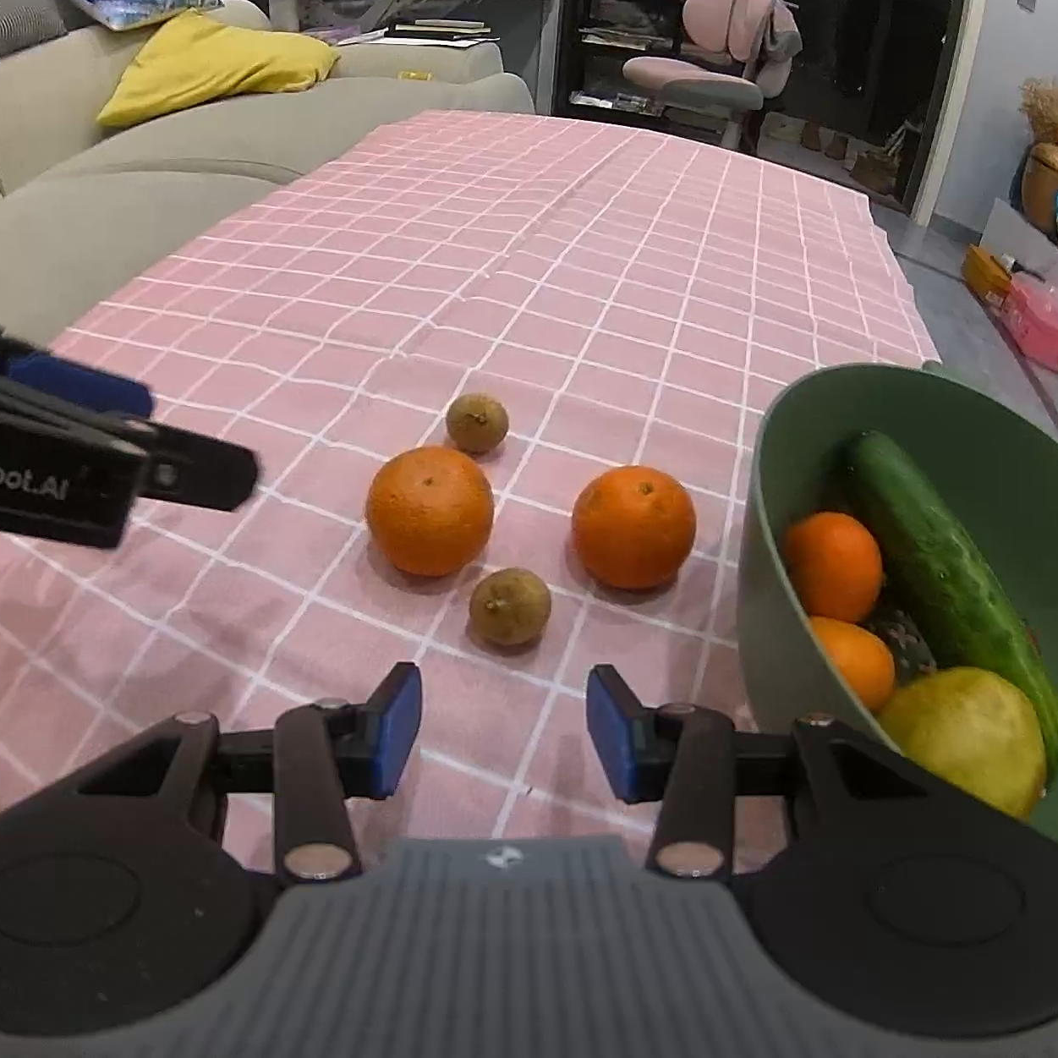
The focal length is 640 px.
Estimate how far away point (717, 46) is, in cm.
174.8
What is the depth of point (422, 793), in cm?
19.1
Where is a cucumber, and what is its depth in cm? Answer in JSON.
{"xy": [949, 590], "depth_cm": 19.4}
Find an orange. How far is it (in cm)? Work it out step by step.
Position in the image: (428, 506)
Opposite edges: (395, 456), (466, 562)
Apparent size = sqrt((466 - 395)^2 + (562 - 456)^2) = 128 px
Actual size: about 4.8 cm
Distance = focal length * actual size / apparent size = 640 * 4.8 / 128 = 24.0 cm
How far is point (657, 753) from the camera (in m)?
0.094
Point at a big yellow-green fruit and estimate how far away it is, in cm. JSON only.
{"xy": [963, 724], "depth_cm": 14.6}
